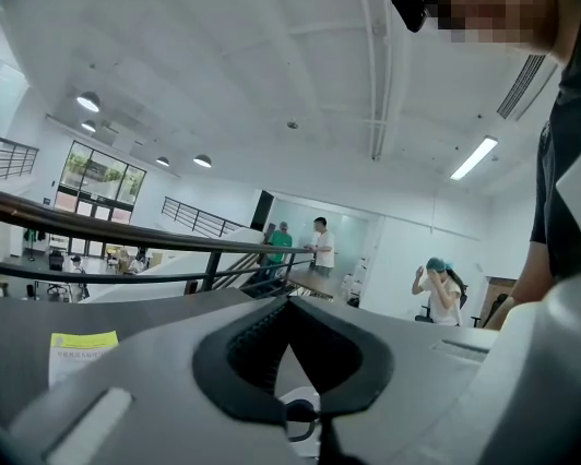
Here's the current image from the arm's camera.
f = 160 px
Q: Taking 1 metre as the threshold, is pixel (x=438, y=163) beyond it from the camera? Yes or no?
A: yes
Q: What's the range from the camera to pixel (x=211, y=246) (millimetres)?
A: 904 millimetres
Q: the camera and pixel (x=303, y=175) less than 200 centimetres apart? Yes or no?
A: no
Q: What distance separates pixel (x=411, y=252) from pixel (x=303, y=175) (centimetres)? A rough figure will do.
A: 299 centimetres
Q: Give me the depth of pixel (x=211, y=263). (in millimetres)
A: 931 millimetres
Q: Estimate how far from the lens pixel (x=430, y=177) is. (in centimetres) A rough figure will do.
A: 281 centimetres
